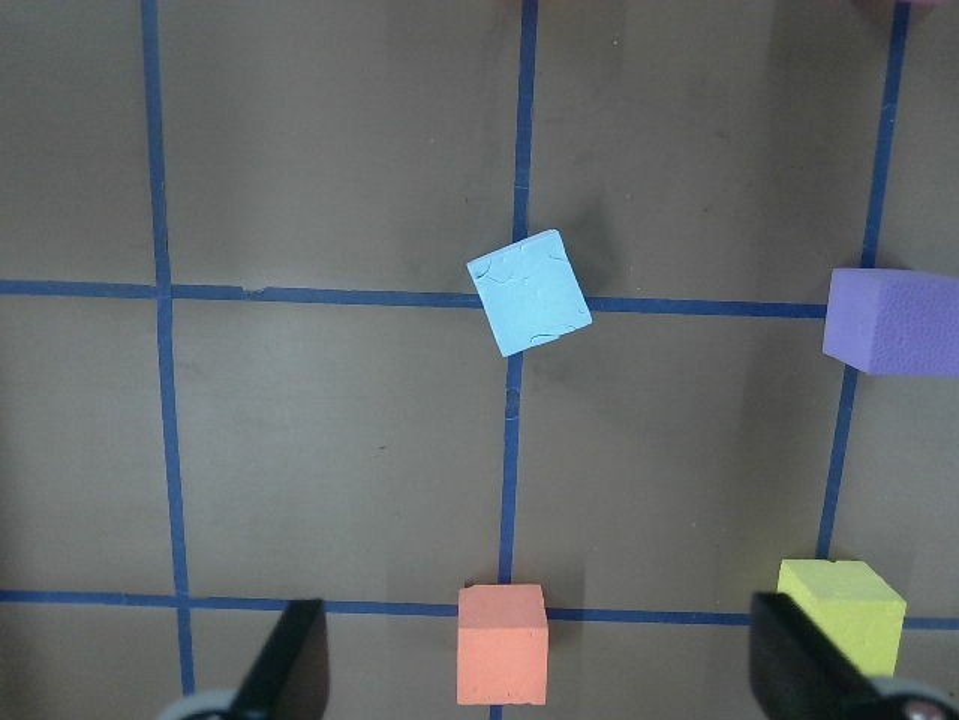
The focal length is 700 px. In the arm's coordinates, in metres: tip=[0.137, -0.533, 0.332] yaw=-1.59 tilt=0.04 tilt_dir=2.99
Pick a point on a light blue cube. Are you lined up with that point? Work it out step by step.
Light blue cube: pixel (526, 290)
Where the gripper would land: (503, 370)
Offset right in the image: about 0.014 m
Offset up in the image: about 0.059 m
Image right, in the arm's axes = (cos(yaw), sin(yaw)) = (cos(-1.59), sin(-1.59)) = (-0.019, -1.000)
Image up, in the arm's axes = (-sin(yaw), cos(yaw)) = (1.000, -0.019)
Move = offset right * image right + offset up * image up = 0.014 * (-0.019, -1.000) + 0.059 * (1.000, -0.019) = (0.059, -0.015) m
Target = tip + move = (0.137, -0.533) + (0.059, -0.015) = (0.196, -0.548) m
Distance to move = sqrt(0.059^2 + (-0.015)^2) = 0.061 m
Lined up (within 0.02 m)? 0.061 >= 0.02, so no
